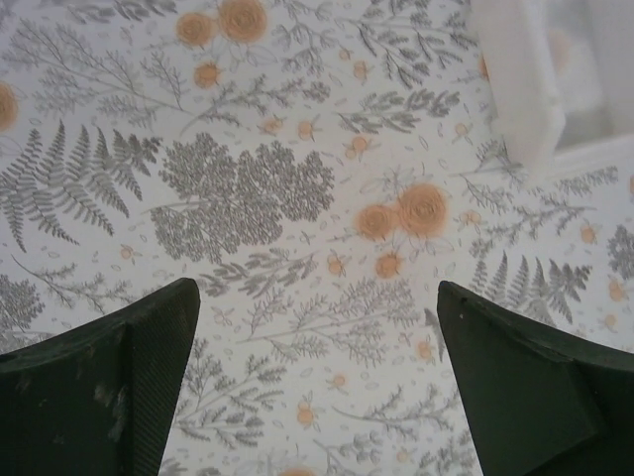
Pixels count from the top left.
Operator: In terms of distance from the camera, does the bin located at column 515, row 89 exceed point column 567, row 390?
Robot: Yes.
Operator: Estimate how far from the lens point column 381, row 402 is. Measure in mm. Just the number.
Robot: 339
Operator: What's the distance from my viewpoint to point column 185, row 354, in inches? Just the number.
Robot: 5.2
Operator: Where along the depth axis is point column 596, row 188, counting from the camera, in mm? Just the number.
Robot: 344
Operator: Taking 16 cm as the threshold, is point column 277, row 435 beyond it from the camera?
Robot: Yes.
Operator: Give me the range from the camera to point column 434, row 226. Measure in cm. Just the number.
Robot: 33.7
